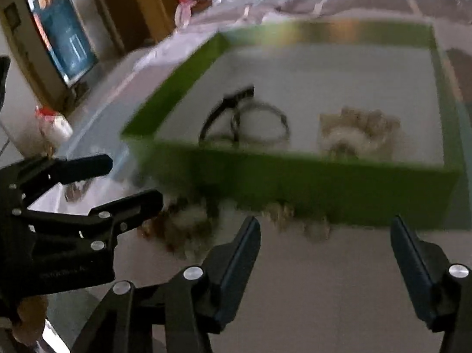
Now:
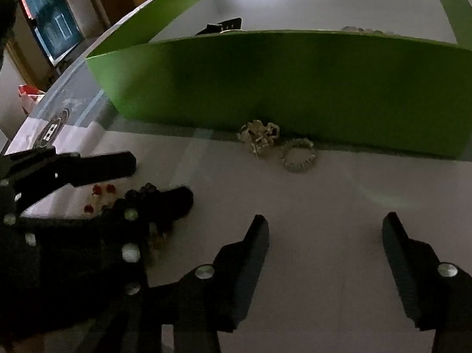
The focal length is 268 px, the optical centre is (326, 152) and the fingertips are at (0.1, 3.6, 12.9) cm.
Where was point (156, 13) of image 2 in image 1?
[175, 85]
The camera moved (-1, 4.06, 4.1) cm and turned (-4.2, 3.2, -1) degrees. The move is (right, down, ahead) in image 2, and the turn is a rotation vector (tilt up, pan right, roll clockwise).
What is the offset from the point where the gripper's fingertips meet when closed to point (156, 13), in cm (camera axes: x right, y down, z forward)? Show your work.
In image 1: (175, 85)
Lens distortion: too large to triangulate
Depth by eye ≈ 19.5 cm
Right of the camera ≈ -16.6 cm
Down from the camera ≈ -13.6 cm
Offset = (right, down, depth) - fingertips = (-16.6, -13.6, 19.5) - (0.1, 3.6, 12.9) = (-16.7, -17.2, 6.6) cm
Between the fingers? no
